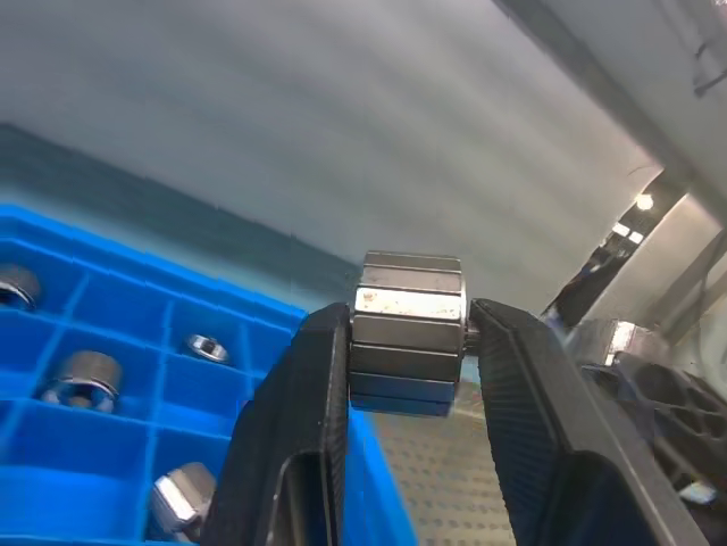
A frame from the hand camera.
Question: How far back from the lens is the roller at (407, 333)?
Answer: 8.8 cm

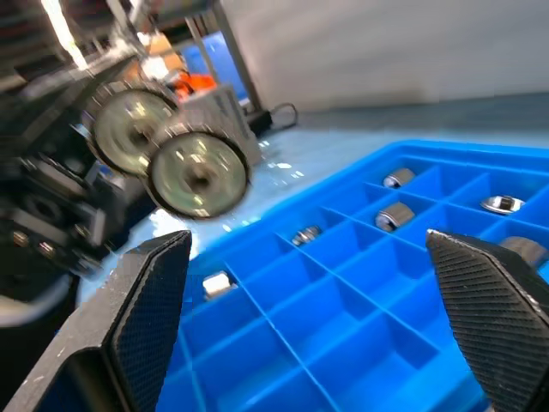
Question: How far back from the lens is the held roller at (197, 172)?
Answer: 11.7 cm

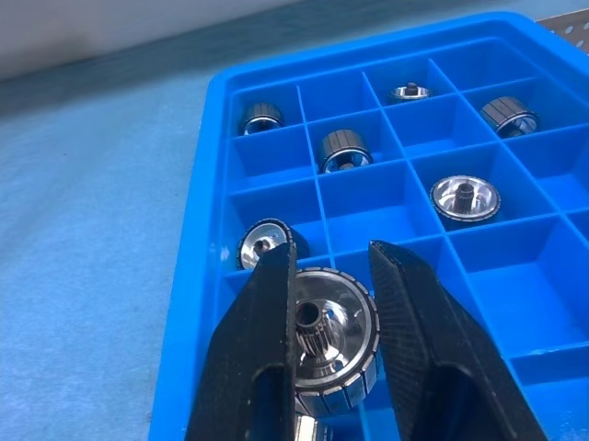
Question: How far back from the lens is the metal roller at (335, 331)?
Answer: 10.4 cm

